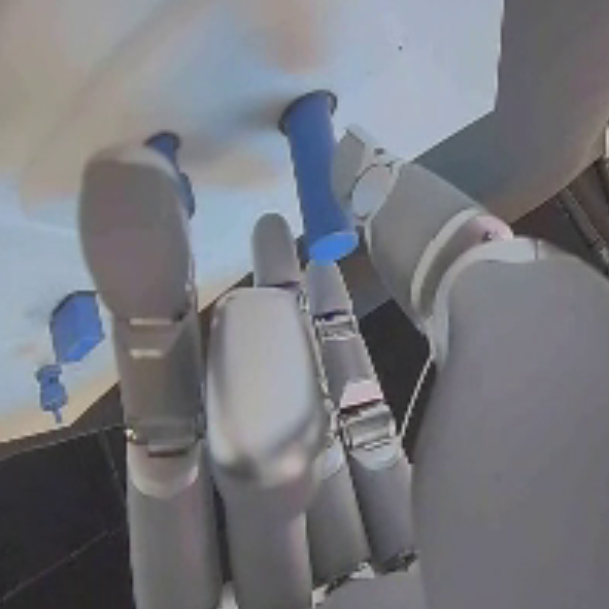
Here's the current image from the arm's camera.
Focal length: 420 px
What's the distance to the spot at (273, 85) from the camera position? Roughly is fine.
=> The spot at (273, 85) sits about 13 centimetres away.
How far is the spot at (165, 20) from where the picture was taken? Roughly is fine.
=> Close to 9 centimetres.
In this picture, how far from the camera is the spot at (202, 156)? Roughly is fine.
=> The depth is 14 centimetres.
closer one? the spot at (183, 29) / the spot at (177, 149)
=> The spot at (183, 29) is closer to the camera.
